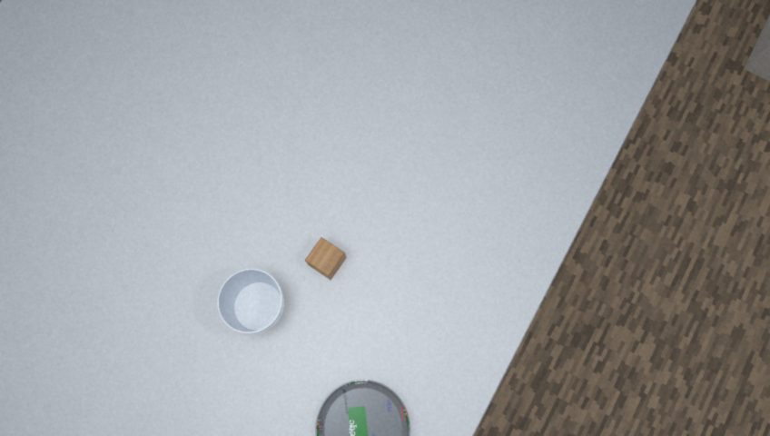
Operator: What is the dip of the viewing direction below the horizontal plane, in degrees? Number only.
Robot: 75
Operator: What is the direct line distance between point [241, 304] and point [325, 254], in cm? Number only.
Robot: 15.7
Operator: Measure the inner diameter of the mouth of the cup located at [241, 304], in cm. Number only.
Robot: 9.1
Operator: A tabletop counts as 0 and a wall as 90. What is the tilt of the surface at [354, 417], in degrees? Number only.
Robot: 0
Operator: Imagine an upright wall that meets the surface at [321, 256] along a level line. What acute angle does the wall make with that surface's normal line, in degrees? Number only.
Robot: 0
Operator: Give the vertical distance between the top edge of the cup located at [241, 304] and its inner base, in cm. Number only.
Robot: 6.4
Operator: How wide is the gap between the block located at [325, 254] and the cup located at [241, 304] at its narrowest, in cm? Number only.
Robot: 5.4
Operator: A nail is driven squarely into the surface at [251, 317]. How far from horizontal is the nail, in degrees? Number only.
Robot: 90
